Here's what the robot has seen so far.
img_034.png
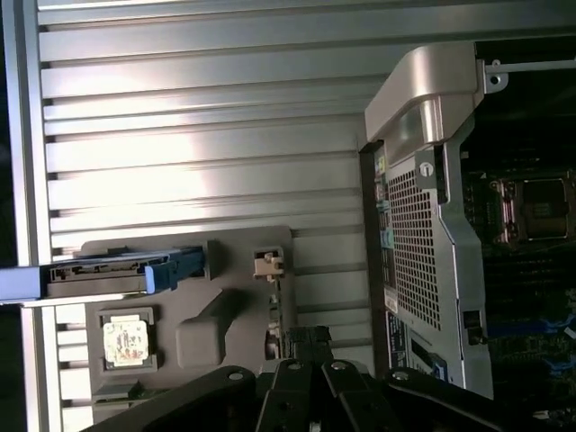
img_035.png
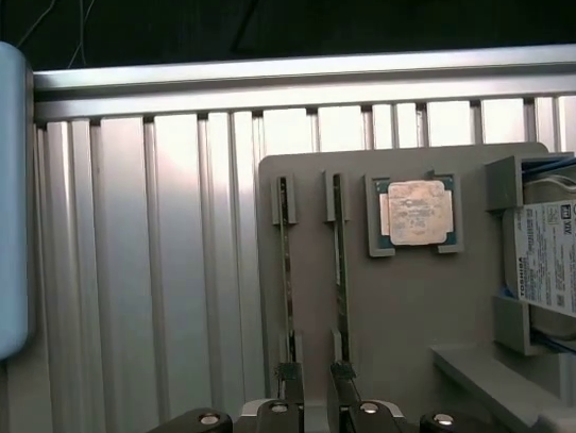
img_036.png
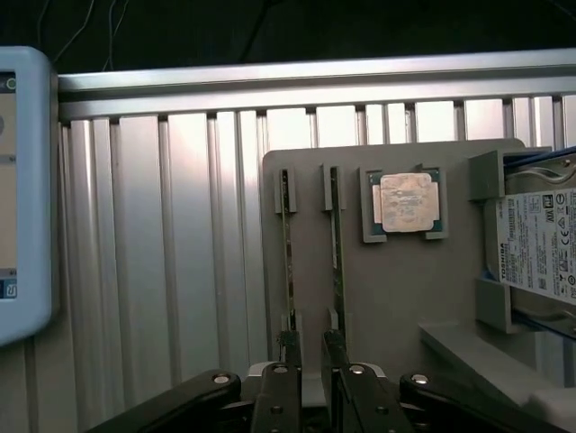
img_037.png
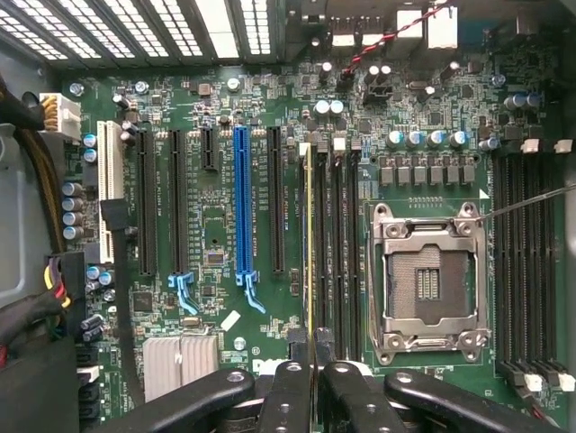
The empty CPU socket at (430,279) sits 0.23 m from the camera.
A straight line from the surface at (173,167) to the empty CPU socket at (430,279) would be 0.18 m long.
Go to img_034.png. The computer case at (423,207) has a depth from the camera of 0.24 m.
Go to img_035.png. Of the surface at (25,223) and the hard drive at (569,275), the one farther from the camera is the surface at (25,223).
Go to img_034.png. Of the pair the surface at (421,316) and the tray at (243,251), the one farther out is the tray at (243,251).
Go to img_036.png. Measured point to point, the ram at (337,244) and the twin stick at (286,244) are 0.04 m apart.
